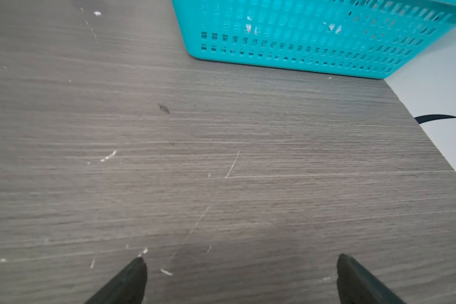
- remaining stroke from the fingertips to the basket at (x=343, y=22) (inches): 7
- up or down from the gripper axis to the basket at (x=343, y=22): up
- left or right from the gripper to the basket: right
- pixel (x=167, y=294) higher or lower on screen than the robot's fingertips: lower
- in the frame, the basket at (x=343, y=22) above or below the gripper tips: above
